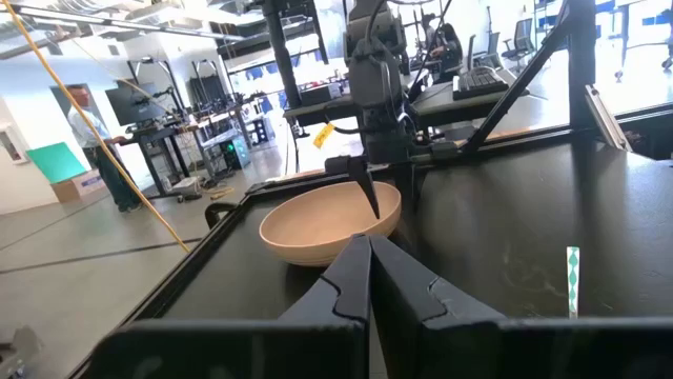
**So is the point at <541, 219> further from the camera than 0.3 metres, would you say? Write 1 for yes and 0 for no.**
1

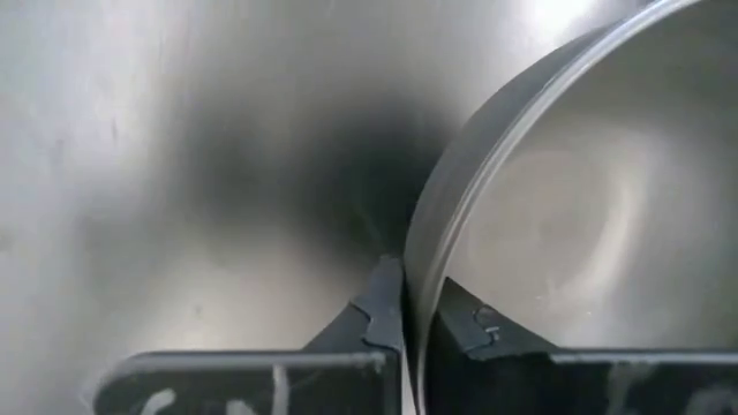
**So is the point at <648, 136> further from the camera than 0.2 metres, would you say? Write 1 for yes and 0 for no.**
0

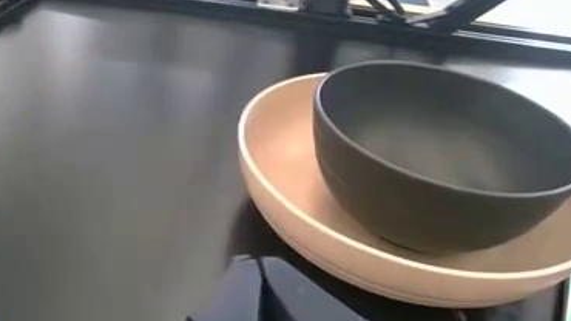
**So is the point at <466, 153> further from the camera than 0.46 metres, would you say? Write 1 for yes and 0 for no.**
0

